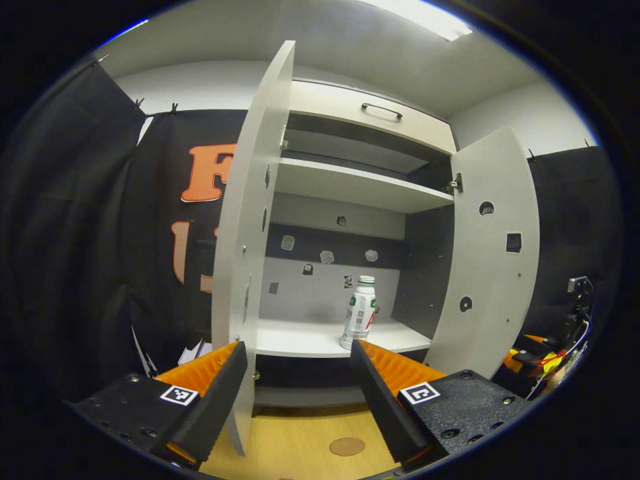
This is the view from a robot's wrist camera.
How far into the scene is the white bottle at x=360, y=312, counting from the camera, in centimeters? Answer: 43.8 cm
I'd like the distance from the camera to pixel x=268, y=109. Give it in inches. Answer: 6.7 in
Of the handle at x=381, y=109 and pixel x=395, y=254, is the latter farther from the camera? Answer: Yes
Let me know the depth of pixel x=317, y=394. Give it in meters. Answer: 0.437 m
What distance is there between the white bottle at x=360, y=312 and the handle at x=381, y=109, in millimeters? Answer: 581 mm
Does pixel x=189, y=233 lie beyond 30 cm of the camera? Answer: Yes
